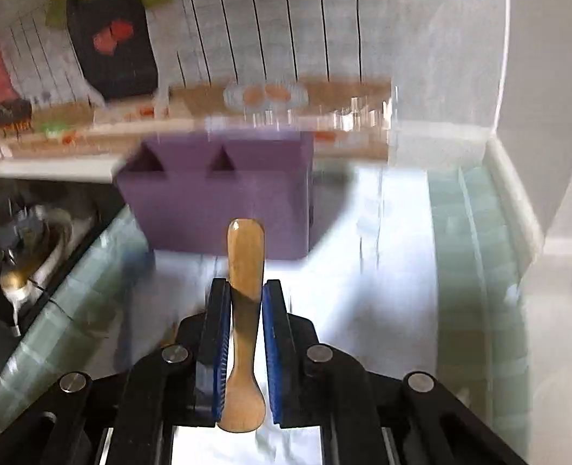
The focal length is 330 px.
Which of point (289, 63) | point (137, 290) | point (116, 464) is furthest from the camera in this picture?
point (289, 63)

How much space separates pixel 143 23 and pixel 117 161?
0.25 m

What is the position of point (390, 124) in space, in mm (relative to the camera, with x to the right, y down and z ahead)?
(137, -135, 396)

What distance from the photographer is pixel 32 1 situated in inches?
13.25

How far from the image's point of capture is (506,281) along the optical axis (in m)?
0.26

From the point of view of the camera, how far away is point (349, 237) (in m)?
0.35

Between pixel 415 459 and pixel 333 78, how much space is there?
40.2cm

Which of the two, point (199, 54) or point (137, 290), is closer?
point (137, 290)

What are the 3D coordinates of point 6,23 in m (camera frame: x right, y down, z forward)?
(-0.523, -0.393, 0.367)

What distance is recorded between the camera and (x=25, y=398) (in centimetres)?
21.7

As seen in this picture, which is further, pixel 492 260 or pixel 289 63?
pixel 289 63

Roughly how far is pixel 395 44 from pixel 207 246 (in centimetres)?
31.1

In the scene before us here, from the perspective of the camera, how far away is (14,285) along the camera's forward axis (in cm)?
31.4

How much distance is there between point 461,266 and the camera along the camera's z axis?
30.0cm

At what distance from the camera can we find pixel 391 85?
14.43 inches

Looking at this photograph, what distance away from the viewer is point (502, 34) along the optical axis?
27.8cm

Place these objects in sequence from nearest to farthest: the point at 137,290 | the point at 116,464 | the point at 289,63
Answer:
the point at 116,464
the point at 137,290
the point at 289,63

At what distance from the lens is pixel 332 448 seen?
55mm

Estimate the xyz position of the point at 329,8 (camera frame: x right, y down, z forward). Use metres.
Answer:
(0.058, -0.252, 0.316)

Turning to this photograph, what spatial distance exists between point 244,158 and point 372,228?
15.4cm

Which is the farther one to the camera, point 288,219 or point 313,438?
point 288,219

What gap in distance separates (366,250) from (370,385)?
26.8cm

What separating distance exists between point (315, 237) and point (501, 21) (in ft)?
1.12
